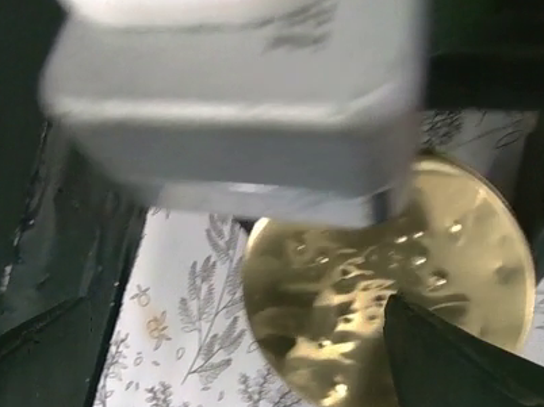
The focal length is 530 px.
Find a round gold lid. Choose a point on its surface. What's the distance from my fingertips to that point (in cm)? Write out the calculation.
Where the fingertips would meet: at (237, 309), depth ≈ 14.9 cm
Round gold lid: at (318, 285), depth ≈ 15.5 cm
Ahead = object depth - fingertip depth = 15.5 - 14.9 = 0.6 cm
Right of the fingertips ≈ 2.3 cm
Down from the fingertips ≈ -0.6 cm
Distance = √(ahead² + right² + down²) = √(0.6² + 2.3² + (-0.6)²) = 2.5 cm
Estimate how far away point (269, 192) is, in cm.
6.3
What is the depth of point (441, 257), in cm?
14.4
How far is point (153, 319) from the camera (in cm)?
25.4
